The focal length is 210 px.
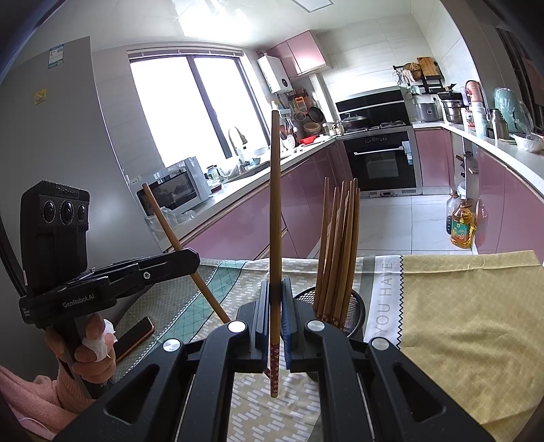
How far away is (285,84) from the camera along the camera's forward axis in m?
2.118

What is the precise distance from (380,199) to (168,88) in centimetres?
244.6

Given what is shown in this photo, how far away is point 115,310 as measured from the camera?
47.0 cm

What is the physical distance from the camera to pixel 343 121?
214.1 cm

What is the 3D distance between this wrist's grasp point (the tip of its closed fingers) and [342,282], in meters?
0.102

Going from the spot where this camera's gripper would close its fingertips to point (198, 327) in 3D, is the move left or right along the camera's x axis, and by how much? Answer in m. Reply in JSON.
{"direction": "left", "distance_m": 0.151}

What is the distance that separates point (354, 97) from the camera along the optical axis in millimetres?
2044

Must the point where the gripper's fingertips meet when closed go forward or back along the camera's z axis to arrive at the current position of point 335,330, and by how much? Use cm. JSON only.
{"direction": "back", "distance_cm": 5.4}

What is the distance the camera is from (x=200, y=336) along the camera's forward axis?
349 millimetres

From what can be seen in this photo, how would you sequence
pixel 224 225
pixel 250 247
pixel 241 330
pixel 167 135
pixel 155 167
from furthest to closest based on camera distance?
pixel 167 135 → pixel 155 167 → pixel 250 247 → pixel 224 225 → pixel 241 330

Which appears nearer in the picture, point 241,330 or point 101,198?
point 241,330

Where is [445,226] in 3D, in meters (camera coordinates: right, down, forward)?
(1.397, -0.071, 1.267)

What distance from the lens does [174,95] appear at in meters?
1.326

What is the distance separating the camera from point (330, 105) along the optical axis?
7.694 ft

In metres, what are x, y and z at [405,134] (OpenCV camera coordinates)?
(1.345, -1.036, 1.641)

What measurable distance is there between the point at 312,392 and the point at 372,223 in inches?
74.04

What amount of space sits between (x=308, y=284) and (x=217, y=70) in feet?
7.788

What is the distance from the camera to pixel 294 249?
144.5cm

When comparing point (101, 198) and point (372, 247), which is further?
point (372, 247)

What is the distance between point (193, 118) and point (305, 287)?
69.26 inches

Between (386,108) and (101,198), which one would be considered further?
(386,108)

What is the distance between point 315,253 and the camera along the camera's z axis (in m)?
1.686

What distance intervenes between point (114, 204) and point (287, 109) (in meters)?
2.354

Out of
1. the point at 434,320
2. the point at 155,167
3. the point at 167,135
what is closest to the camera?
the point at 434,320

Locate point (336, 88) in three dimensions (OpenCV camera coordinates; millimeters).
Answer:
(832, -1936, 2164)

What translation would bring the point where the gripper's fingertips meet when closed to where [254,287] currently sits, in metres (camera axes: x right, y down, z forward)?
(-0.041, 0.071, 0.295)

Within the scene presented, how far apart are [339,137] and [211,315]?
2291 millimetres
